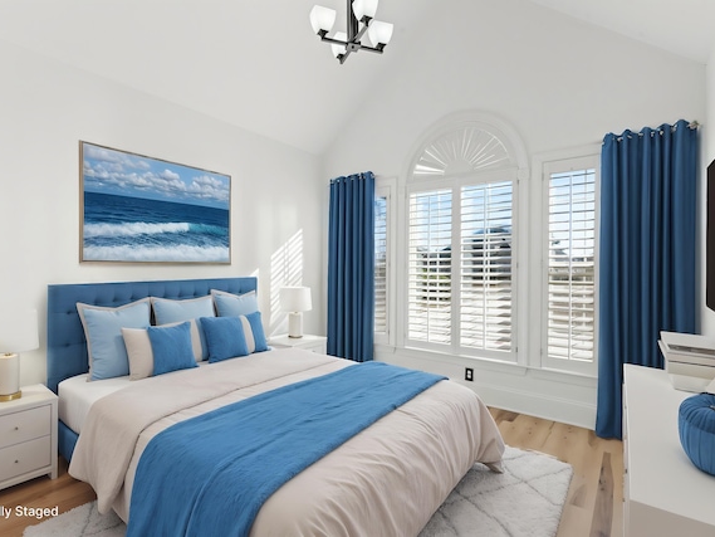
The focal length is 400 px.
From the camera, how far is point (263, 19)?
3200 millimetres

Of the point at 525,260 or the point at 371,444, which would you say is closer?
the point at 371,444

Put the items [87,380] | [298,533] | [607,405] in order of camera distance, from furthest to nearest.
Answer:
1. [607,405]
2. [87,380]
3. [298,533]

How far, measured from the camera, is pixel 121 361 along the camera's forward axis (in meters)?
2.62

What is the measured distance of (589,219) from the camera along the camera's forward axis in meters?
3.24

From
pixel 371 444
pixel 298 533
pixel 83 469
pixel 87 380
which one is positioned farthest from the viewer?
pixel 87 380

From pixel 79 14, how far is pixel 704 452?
386 cm

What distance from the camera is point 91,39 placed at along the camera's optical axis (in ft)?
8.81

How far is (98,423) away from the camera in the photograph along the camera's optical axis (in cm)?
200

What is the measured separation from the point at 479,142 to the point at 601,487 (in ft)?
9.40

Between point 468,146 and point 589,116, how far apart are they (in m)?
1.01

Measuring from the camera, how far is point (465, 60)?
382 cm

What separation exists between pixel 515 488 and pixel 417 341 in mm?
1955

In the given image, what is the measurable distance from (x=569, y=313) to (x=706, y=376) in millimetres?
1280

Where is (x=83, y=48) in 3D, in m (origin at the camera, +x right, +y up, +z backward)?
(-1.91, 1.54, -2.71)

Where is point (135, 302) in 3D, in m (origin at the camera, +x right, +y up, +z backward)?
(-1.70, -0.26, -2.96)

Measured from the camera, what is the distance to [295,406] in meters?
2.01

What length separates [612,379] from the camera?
10.1 ft

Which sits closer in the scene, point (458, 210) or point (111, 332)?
point (111, 332)

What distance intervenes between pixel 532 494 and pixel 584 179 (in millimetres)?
2396

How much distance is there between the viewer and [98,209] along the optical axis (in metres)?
2.90

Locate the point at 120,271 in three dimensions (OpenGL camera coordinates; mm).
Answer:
(-1872, -20, -3058)
